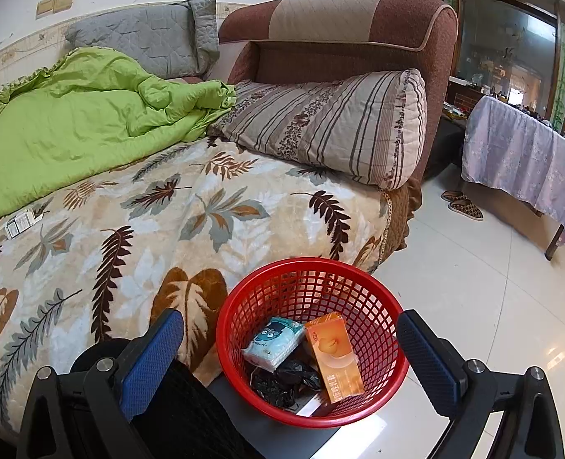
1. Depth reading at point [96, 275]?
Options: 0.280 meters | 1.118 meters | 0.560 meters | 2.234 meters
0.280 meters
2. Which has the lower depth value, point [145, 234] or point [467, 64]?
Options: point [145, 234] | point [467, 64]
point [145, 234]
3. Which one is more in the foreground, point [319, 210] or point [333, 289]?
Options: point [333, 289] | point [319, 210]
point [333, 289]
4. What depth does the camera see point [438, 229] at?
Options: 1.157 meters | 1.791 meters
1.157 meters
5. I'd like the distance from the camera to point [198, 239].
Options: 0.962 meters | 0.585 meters | 0.356 meters | 0.217 meters
0.356 meters
